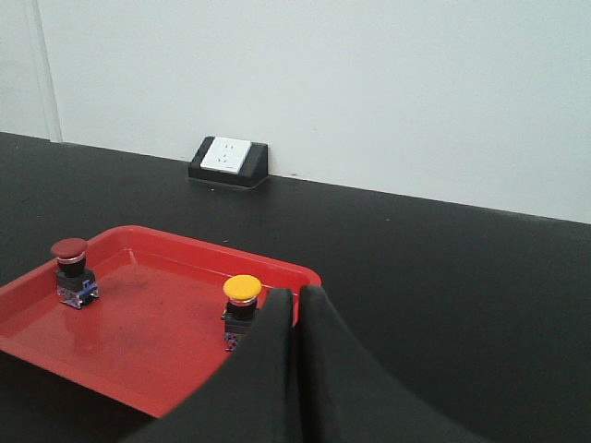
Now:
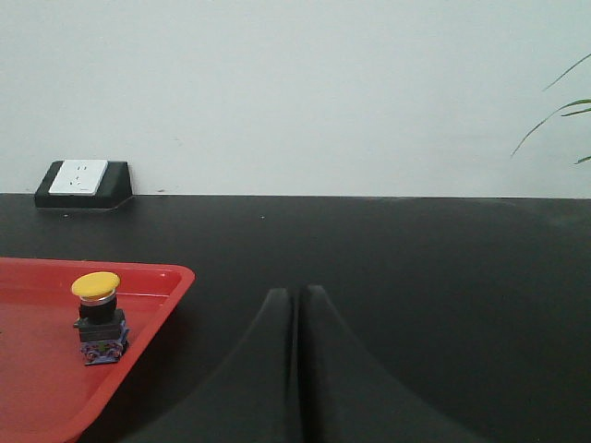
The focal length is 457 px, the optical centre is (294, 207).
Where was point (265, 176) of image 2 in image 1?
[395, 174]
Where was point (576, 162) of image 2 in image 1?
out of view
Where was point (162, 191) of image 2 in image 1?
[295, 175]
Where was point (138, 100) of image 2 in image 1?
[285, 88]
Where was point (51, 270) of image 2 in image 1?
[201, 251]
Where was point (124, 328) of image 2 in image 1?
hidden
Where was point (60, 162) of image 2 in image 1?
[212, 138]
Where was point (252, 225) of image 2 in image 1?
[377, 228]
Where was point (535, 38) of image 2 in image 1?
out of view
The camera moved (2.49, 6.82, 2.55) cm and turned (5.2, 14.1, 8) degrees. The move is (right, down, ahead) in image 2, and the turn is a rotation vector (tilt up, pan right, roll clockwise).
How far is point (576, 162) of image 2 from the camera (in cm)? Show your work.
In image 1: out of view, so can't triangulate
Estimated depth ≈ 84.8 cm
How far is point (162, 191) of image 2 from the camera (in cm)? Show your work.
In image 1: (295, 175)
Lens distortion: small
Without the rotation = (295, 175) rotated by (-5.2, -14.1, -8) degrees = (179, 224)
Disparity in y = 224 − 191 = 33 px
Pixels from centre = 224 − 207 = 17 px
Depth = (focal length × move down − pixels from centre × move ahead) ÷ disparity = (457 × 6.82 − 17 × 2.55) ÷ 33 = (3116.74 − 43.35) ÷ 33 = 3073.39 ÷ 33 = 93.1 cm
